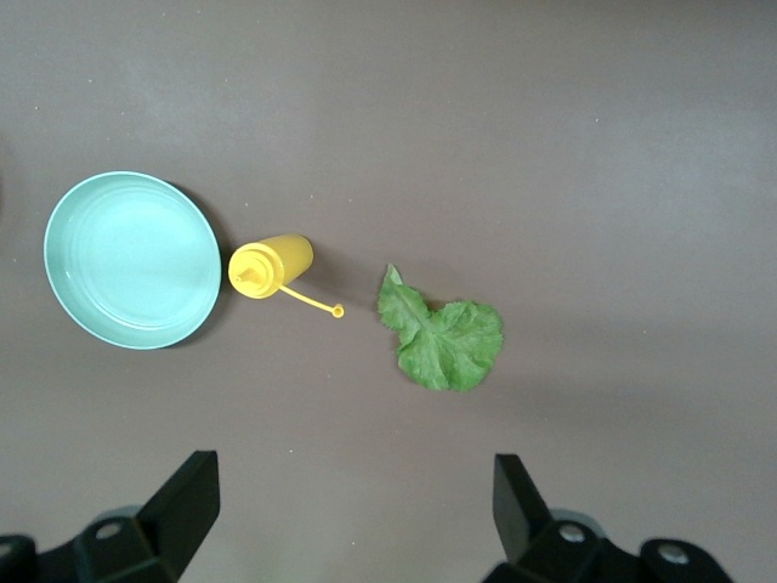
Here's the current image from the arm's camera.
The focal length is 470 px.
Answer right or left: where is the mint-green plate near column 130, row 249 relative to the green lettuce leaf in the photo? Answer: left
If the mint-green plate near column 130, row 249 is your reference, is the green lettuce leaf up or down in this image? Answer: down
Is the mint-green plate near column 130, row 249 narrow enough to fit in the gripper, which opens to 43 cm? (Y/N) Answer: Y.
